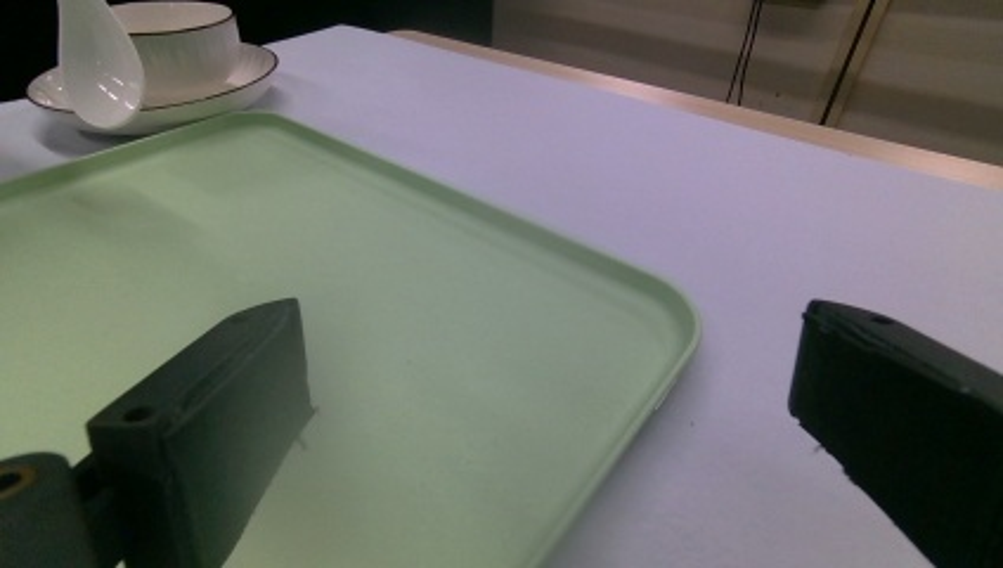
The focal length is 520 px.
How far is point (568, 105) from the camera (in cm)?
43.1
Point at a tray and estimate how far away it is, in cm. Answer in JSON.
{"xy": [500, 346], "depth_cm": 21.4}
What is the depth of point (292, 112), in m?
0.422
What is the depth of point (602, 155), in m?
0.357
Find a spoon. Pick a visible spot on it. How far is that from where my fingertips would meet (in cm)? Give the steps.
Where the fingertips would meet: pixel (541, 313), depth ≈ 11.2 cm
Spoon: pixel (98, 57), depth ≈ 30.2 cm
Forward = object depth - fingertip depth = 30.2 - 11.2 = 19.0 cm
Right of the fingertips ≈ -24.7 cm
Down from the fingertips ≈ -14.0 cm
Straight-line distance = √(forward² + right² + down²) = √(19.0² + (-24.7)² + (-14.0)²) = 34.2 cm
